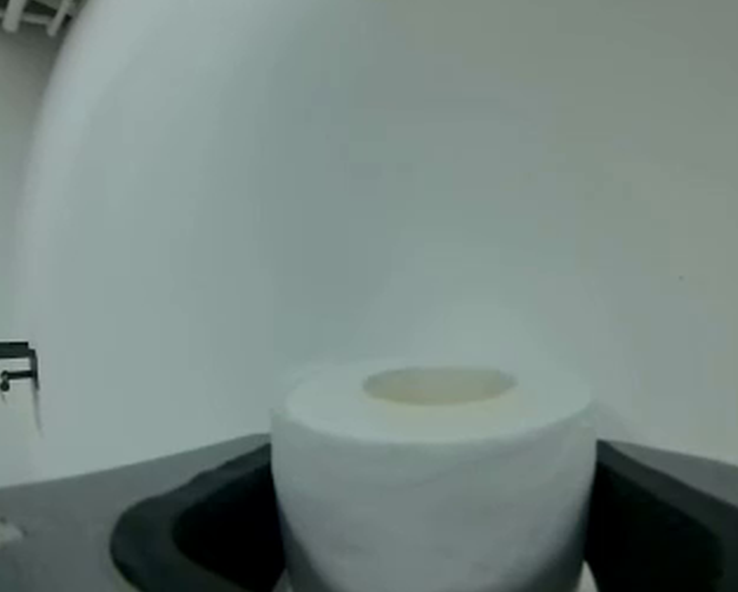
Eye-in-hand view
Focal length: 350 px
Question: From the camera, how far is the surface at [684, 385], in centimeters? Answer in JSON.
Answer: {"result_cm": 8.5}

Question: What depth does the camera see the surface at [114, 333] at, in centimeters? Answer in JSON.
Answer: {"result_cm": 32.7}

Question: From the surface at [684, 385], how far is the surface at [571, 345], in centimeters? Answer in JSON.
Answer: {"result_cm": 4.0}

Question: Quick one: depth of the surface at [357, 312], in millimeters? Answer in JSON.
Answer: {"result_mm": 158}

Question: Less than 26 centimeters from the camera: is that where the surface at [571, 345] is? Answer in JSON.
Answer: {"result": true}

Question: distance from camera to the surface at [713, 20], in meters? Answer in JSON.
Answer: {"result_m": 0.070}

